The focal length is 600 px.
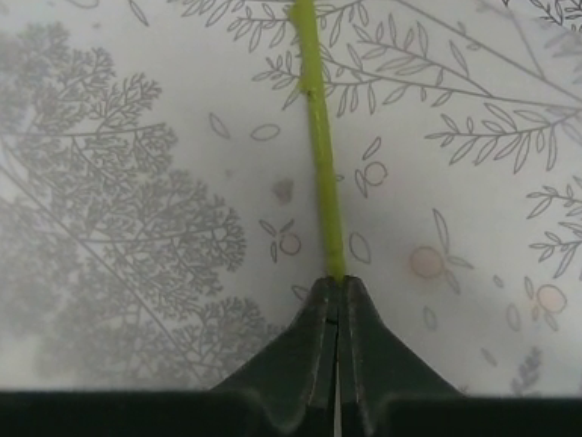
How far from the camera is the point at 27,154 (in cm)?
16.1

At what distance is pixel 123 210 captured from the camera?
0.16 m

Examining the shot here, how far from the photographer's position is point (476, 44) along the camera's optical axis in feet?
0.49

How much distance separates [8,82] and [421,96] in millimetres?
108

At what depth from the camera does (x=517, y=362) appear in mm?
149

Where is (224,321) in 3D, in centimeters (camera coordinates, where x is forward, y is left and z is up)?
(15.7, 1.7, -2.7)

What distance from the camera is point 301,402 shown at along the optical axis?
7.4 centimetres

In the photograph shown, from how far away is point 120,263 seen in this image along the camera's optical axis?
0.16m

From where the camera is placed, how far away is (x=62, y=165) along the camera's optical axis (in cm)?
16.1

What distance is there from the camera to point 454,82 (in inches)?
5.95

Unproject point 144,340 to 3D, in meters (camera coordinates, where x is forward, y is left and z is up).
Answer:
(0.159, 0.038, -0.032)

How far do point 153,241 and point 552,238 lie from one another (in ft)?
0.34

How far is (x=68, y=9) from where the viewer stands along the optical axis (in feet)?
0.53

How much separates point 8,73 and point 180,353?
0.09 metres

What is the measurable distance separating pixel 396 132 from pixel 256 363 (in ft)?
0.27

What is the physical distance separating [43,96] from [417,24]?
100mm

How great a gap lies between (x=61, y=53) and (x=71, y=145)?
0.080ft

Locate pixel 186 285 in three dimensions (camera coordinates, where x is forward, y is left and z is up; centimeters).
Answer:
(15.8, 2.7, -1.7)
